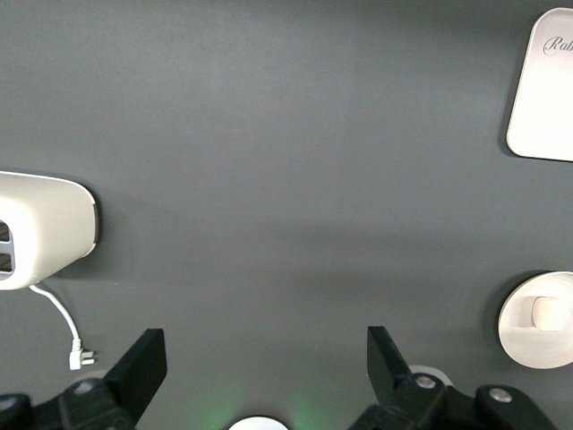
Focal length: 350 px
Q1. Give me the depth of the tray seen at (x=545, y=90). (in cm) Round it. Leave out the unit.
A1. 56

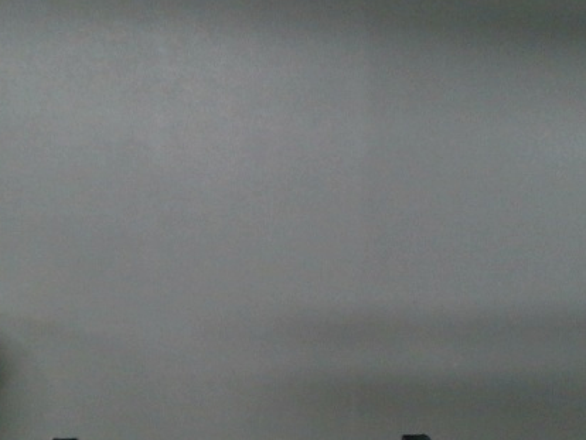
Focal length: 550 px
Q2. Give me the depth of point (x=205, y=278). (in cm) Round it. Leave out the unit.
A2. 58

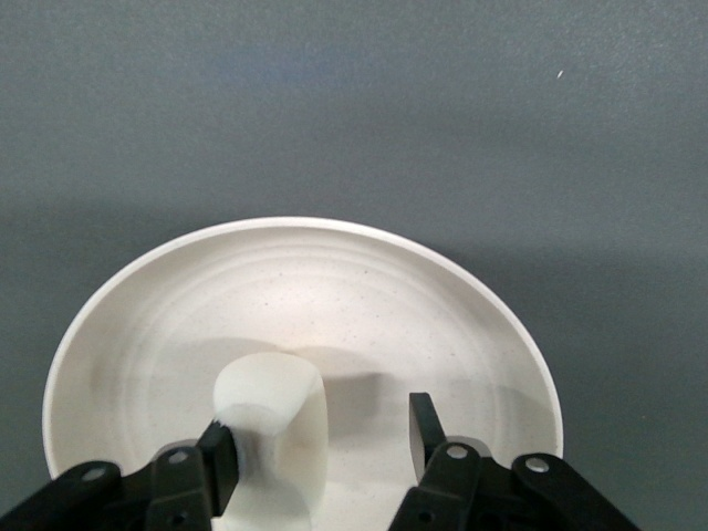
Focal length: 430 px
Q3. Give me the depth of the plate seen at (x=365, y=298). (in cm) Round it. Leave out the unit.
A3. 17

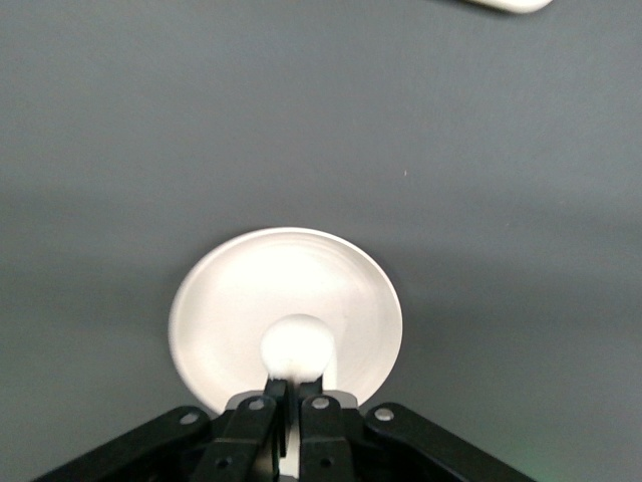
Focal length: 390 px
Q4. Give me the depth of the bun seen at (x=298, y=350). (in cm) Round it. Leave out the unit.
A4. 14

